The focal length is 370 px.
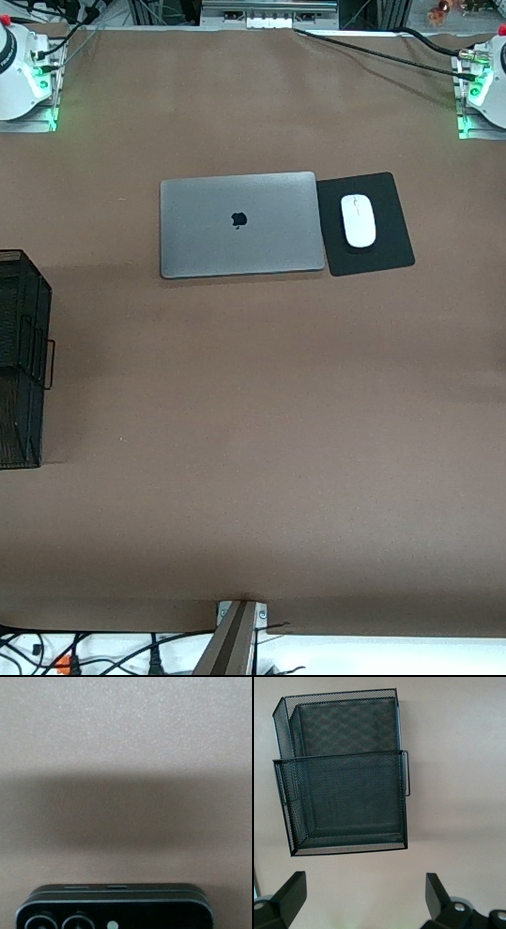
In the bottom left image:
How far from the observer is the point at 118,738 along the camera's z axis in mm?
133

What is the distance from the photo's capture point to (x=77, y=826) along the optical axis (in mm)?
139

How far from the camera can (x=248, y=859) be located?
0.137m

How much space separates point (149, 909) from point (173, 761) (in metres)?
0.054

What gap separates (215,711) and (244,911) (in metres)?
0.078

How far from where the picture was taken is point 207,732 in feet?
0.429

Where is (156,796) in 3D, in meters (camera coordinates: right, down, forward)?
(0.011, -0.002, 0.136)

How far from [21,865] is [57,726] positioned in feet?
0.180

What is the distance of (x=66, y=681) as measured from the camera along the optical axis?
0.131 meters

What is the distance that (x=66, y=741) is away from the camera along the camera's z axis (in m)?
0.134

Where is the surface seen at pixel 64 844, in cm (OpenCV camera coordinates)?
(-2.3, 1.6, 14.0)

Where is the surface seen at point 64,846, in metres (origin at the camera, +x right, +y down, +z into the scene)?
(-0.023, 0.017, 0.140)

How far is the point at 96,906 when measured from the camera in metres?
0.127

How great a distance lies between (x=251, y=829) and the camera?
5.33 inches

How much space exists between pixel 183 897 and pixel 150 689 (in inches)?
2.92

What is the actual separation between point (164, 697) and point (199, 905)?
74 mm

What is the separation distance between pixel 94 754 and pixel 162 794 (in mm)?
29

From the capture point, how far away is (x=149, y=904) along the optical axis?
126mm
